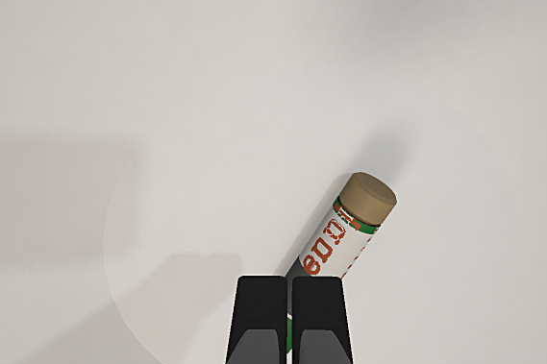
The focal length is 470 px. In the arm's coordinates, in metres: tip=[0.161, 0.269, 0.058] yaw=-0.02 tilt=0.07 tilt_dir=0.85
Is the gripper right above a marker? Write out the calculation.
Marker: at (342, 232)
Going straight down, the gripper lands at: (283, 197)
Error right in the picture ~ 0.015 m
Error up in the picture ~ -0.004 m
Picture right, in the arm's axes = (cos(yaw), sin(yaw)) = (cos(-0.02), sin(-0.02)) = (1.000, -0.020)
Picture up, in the arm's axes = (-sin(yaw), cos(yaw)) = (0.020, 1.000)
Move = error right * picture right + error up * picture up = 0.015 * (1.000, -0.020) + (-0.004) * (0.020, 1.000) = (0.015, -0.004) m
Goal = tip + move = (0.161, 0.269) + (0.015, -0.004) = (0.176, 0.265) m
Length of the move = sqrt(0.015**2 + (-0.004)**2) = 0.016 m
Lined up (within 0.02 m)? 0.016 < 0.02, so yes
